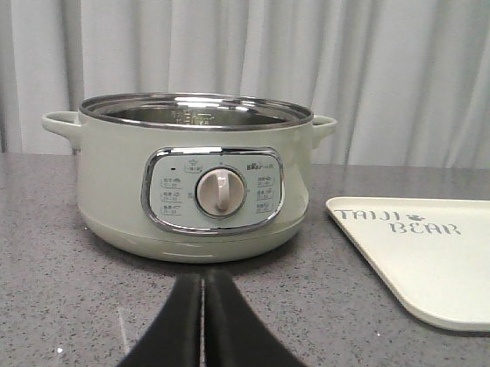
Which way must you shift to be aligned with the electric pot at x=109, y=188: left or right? Left
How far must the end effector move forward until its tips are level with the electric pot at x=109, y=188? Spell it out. Ten inches
